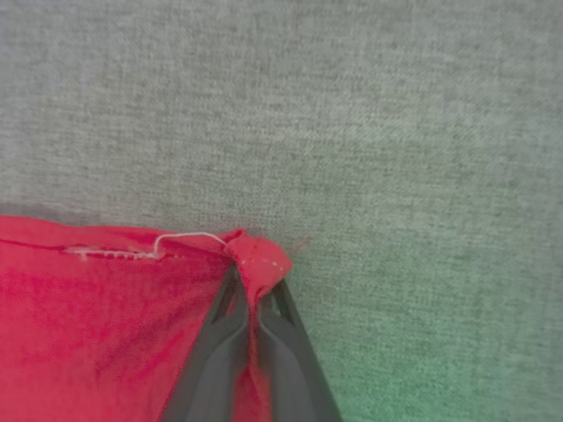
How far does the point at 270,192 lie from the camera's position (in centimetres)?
9.1

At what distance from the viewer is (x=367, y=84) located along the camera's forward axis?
0.305 ft

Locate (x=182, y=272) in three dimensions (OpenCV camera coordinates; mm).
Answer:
(-25, 16, 86)

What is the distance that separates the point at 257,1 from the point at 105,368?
0.10 metres

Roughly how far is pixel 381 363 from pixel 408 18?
0.09m

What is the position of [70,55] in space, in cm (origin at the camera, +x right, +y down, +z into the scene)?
(-5.8, -4.3, 8.9)

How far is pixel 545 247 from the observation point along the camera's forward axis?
96 mm

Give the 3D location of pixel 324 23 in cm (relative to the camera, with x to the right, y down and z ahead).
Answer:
(1.1, -5.0, 9.2)

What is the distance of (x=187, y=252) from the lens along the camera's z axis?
0.09 m

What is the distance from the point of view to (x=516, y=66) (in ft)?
0.31

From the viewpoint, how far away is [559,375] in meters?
0.10

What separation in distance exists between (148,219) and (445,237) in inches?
3.08

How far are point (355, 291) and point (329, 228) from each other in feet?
0.06

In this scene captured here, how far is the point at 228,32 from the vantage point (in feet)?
0.30

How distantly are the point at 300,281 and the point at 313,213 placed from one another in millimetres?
18

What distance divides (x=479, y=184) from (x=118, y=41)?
0.10 meters

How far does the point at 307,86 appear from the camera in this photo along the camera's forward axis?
9.2 cm

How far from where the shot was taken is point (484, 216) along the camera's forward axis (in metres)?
0.10
